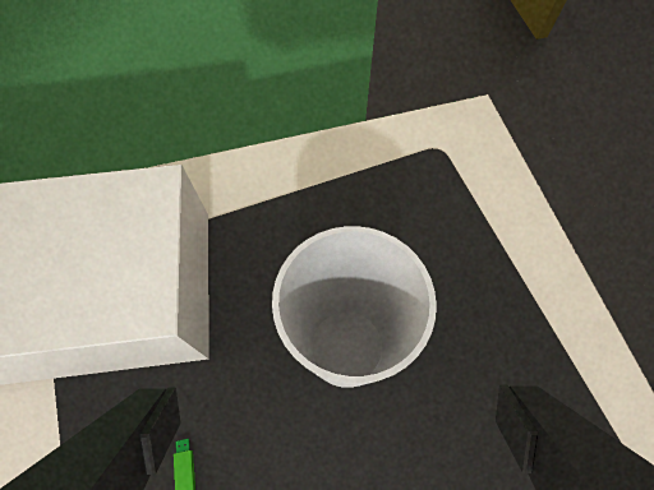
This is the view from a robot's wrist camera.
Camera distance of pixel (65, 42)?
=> 23.0 inches.
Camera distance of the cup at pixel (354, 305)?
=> 11.5 inches.
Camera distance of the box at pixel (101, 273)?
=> 9.7 inches.
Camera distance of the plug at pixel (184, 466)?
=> 10.3 inches.
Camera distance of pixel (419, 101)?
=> 51.3 inches.
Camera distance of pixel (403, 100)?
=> 51.4 inches.
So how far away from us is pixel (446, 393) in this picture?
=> 11.1 inches.
